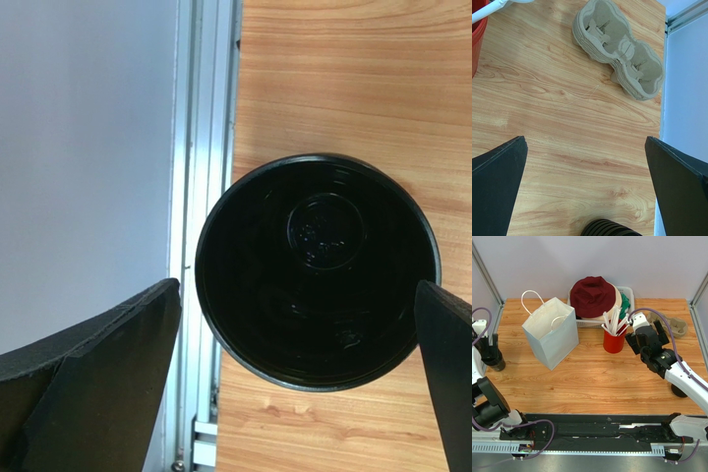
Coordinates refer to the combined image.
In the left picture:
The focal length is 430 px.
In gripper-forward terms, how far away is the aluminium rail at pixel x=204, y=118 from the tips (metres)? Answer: 0.191 m
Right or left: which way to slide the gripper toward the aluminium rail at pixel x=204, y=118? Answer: left
